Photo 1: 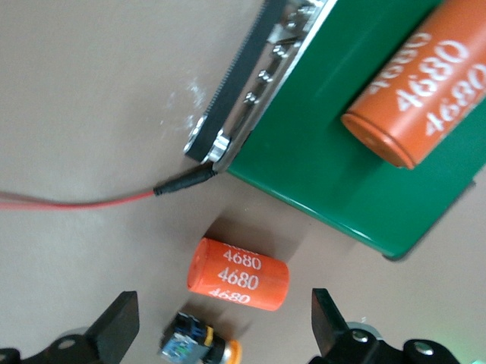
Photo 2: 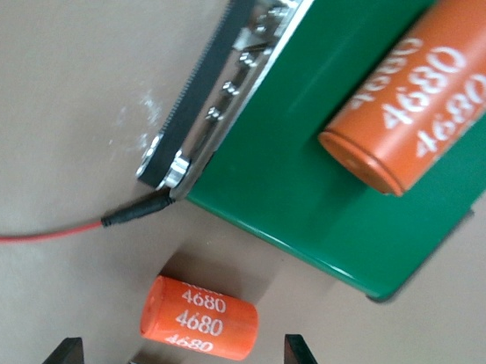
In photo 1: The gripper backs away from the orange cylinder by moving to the left.
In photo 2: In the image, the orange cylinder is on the right.
